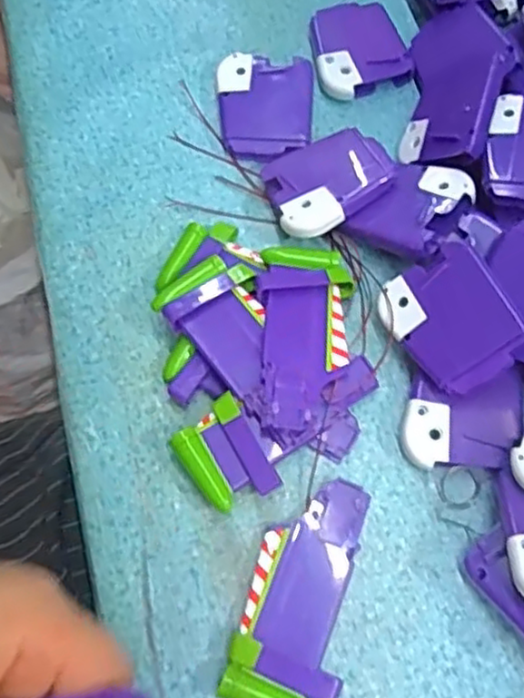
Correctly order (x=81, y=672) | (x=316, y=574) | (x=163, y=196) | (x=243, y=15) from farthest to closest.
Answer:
(x=243, y=15) > (x=163, y=196) > (x=316, y=574) > (x=81, y=672)

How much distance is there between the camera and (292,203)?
1.083 ft

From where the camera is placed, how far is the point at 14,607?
0.234 metres

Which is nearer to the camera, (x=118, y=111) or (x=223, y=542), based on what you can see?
(x=223, y=542)

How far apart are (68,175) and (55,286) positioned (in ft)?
0.205

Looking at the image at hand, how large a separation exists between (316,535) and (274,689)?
5.7 centimetres

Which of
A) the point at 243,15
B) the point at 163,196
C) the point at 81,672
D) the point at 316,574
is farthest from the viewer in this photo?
the point at 243,15

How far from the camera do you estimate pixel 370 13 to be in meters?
0.385

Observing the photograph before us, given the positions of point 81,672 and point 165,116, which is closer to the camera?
point 81,672

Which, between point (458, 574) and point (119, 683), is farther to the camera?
point (458, 574)

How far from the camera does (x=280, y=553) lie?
29.7 centimetres

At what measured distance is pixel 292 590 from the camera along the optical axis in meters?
0.290

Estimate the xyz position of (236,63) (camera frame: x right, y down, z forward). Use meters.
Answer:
(-0.014, -0.156, 0.370)

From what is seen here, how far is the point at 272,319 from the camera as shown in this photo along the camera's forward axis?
318mm

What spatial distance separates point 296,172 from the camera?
1.121 ft

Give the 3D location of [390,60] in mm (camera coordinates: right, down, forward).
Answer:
(71, -159, 367)

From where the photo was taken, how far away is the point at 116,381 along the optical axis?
0.328m

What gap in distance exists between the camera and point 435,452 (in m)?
0.303

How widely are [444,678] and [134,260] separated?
0.229 m

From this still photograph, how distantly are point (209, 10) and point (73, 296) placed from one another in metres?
0.190

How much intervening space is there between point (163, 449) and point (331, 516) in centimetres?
7.9

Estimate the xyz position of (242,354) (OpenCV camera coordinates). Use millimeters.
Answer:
(-8, 1, 313)

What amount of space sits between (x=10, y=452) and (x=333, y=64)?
0.281 m
